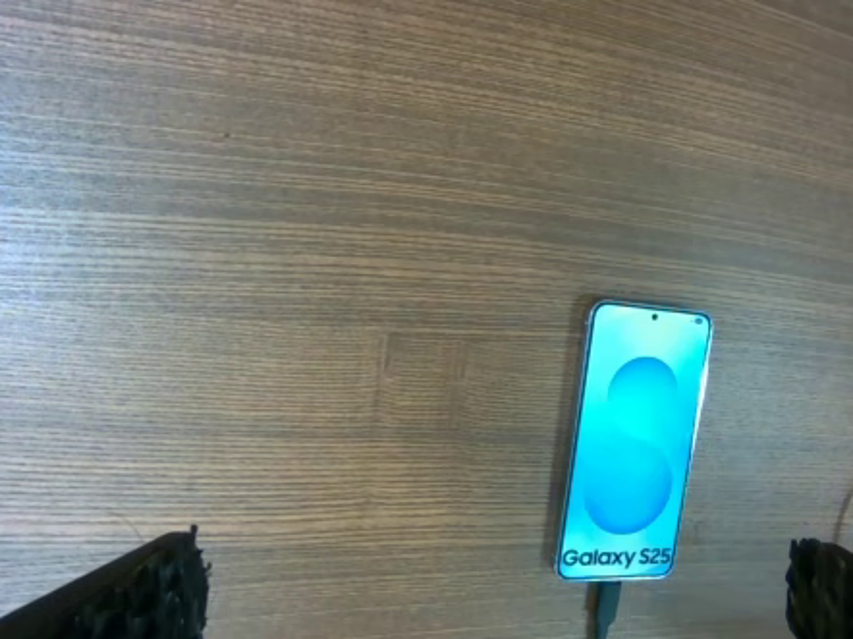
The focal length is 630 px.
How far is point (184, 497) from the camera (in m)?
0.270
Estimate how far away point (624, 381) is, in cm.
31.8
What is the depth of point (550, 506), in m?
0.325
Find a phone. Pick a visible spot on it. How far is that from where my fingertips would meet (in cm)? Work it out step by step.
Where the fingertips would meet: at (502, 571), depth ≈ 9.5 cm
Phone: at (647, 340), depth ≈ 31.8 cm
Ahead = object depth - fingertip depth = 31.8 - 9.5 = 22.3 cm
Right of the fingertips ≈ 7.1 cm
Down from the fingertips ≈ -3.8 cm
Straight-line distance = sqrt(ahead^2 + right^2 + down^2) = sqrt(22.3^2 + 7.1^2 + (-3.8)^2) = 23.7 cm
